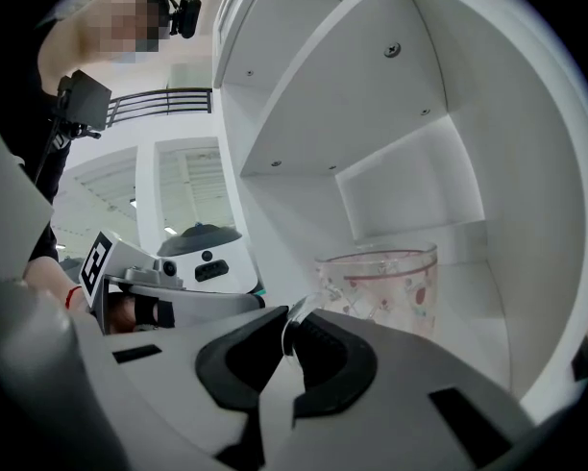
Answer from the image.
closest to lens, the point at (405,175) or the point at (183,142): The point at (405,175).
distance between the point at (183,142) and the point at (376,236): 218.1 cm.
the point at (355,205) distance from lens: 33.2 cm.
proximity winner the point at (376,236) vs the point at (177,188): The point at (376,236).
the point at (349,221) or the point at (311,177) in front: The point at (311,177).
